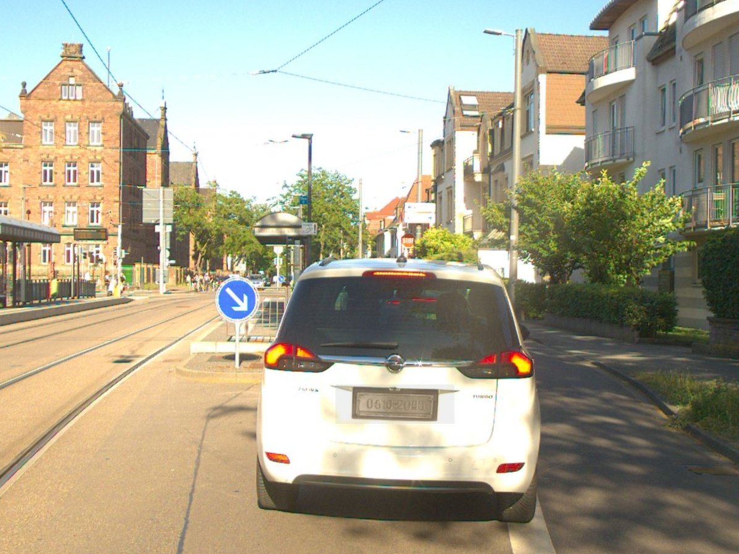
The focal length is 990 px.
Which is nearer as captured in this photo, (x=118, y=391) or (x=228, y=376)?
(x=118, y=391)

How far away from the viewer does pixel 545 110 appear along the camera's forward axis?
4998 cm

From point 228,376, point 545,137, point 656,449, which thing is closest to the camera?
point 656,449

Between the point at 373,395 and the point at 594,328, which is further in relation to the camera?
the point at 594,328

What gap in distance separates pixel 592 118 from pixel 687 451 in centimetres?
3260

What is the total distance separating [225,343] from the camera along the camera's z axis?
17.6 m

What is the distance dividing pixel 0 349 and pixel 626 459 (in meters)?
15.4

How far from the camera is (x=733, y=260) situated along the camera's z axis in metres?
18.1

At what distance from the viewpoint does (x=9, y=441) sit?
904 cm

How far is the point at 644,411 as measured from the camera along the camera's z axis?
12.1 m

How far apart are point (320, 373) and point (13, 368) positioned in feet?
38.5

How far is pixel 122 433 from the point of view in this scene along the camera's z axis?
971 cm

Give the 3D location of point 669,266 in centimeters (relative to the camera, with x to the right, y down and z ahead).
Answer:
(984, -34, 3272)

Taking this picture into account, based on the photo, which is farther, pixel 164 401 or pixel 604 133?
pixel 604 133

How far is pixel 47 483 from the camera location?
7.30 metres

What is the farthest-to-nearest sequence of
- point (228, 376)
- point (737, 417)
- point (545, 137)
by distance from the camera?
point (545, 137) > point (228, 376) > point (737, 417)

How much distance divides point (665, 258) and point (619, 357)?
10056 mm

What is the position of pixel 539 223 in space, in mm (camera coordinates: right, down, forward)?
(6023, -1811, 35168)

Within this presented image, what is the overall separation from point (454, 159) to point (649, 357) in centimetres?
4982

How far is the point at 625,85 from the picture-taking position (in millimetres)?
36459

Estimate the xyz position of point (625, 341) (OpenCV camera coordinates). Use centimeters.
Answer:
(605, 146, 2358)

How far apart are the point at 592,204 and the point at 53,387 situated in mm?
19542

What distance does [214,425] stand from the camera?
1005 centimetres
